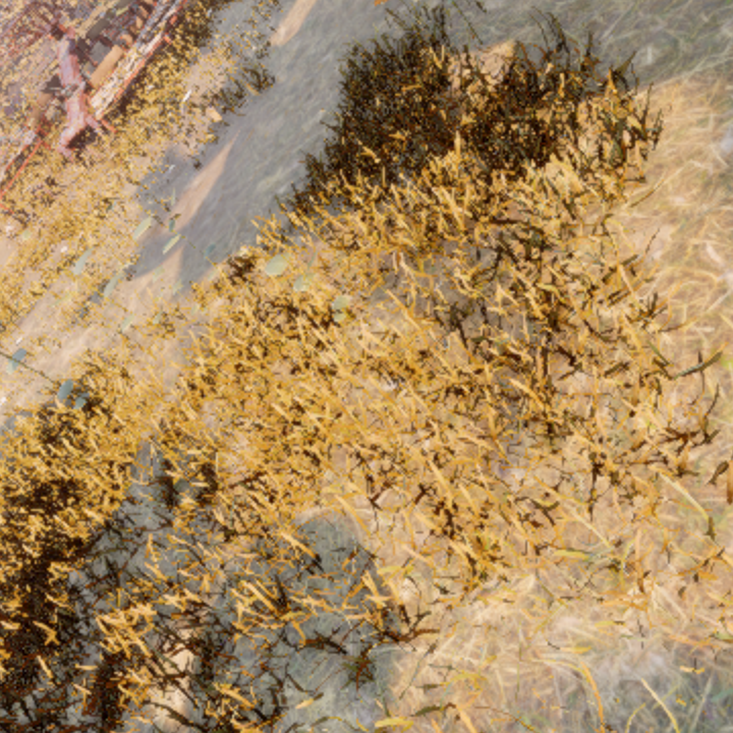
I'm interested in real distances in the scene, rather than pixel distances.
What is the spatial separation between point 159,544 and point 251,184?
19.1 feet

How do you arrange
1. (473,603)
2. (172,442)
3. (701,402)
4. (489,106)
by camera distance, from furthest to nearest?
(172,442)
(489,106)
(473,603)
(701,402)

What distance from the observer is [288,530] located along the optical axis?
587 centimetres

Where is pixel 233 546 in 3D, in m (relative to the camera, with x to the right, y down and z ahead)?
(-1.24, 1.64, 6.05)

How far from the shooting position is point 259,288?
26.5 ft

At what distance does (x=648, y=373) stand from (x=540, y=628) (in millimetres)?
1749

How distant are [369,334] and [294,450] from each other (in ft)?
4.37

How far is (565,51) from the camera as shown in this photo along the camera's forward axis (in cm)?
657

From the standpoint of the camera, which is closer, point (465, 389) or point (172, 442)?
point (465, 389)

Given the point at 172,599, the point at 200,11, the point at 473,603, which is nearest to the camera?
the point at 473,603

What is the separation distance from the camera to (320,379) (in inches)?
240

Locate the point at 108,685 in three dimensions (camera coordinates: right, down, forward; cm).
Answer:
(-233, 285, 594)

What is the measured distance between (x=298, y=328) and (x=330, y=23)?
23.2 feet

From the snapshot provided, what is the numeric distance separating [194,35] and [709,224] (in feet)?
51.5

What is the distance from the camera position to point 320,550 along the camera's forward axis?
5.63 m

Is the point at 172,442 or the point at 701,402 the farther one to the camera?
the point at 172,442

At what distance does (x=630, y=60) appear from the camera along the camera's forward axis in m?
5.71

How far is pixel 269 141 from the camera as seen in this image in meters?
10.5

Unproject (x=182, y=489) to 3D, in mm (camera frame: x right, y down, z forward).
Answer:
(-2030, 1324, 7109)

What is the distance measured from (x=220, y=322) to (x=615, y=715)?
5871 mm

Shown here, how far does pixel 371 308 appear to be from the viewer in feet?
21.6

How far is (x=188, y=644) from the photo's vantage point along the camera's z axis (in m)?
5.96

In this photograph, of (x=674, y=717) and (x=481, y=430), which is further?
(x=481, y=430)
